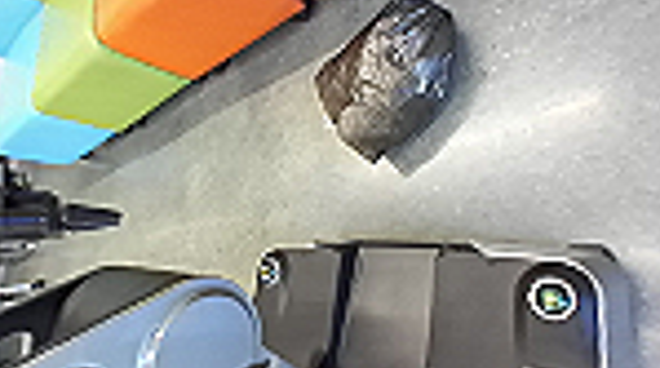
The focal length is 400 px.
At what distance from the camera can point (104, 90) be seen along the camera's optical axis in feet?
4.97

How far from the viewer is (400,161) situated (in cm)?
101.1

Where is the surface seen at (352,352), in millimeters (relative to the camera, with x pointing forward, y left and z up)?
(718, -41, -305)

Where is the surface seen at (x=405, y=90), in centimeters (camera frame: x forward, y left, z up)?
(85.7, -16.2, 20.0)

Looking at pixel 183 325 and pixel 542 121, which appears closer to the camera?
pixel 183 325

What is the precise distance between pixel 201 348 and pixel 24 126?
1.90m

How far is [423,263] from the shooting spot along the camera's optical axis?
2.290 feet

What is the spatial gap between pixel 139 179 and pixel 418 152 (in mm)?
1422

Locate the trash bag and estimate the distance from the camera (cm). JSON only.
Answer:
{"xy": [392, 82], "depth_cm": 86.2}

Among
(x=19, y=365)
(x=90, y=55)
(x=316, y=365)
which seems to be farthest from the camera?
(x=90, y=55)

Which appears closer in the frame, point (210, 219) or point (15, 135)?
point (210, 219)

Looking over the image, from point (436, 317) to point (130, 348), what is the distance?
46.1 centimetres

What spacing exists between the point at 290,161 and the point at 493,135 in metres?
0.63

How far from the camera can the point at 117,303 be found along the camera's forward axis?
0.968 feet

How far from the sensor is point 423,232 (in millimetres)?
941

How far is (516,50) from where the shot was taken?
87.2 cm

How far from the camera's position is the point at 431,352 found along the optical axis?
0.60 m

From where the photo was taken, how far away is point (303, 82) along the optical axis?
128.7 centimetres
